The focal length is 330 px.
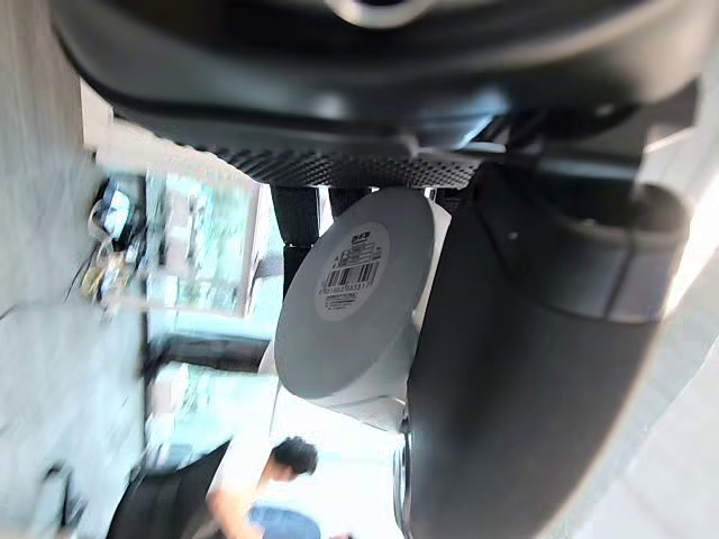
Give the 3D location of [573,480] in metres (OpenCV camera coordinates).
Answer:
(0.033, 0.032, 0.055)

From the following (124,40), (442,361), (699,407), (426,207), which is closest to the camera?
(124,40)

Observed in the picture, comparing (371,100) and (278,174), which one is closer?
(371,100)

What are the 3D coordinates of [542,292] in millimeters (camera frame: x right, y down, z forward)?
(24, 1, 47)

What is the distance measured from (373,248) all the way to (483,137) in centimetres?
4.5

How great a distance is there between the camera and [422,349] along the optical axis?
68mm

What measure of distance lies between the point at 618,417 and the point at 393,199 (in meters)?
0.072

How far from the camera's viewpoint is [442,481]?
0.207 ft

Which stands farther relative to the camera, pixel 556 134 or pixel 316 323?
pixel 316 323

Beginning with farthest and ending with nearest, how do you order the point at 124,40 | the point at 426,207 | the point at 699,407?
1. the point at 699,407
2. the point at 426,207
3. the point at 124,40

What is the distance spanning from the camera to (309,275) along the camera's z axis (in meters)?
0.112

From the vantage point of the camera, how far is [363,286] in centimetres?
8.9

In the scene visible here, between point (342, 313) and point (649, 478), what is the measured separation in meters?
1.481

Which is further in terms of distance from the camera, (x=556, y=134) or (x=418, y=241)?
(x=418, y=241)

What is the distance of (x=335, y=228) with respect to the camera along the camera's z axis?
115 mm

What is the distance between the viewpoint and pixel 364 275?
0.296ft

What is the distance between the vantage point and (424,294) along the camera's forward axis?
0.072 meters

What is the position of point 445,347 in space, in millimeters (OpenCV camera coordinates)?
(13, 11, 61)

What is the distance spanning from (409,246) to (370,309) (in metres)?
0.018

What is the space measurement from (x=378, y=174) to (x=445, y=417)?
63mm

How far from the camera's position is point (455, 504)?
6.2 cm

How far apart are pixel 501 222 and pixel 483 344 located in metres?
0.019

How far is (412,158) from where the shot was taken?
0.262 feet
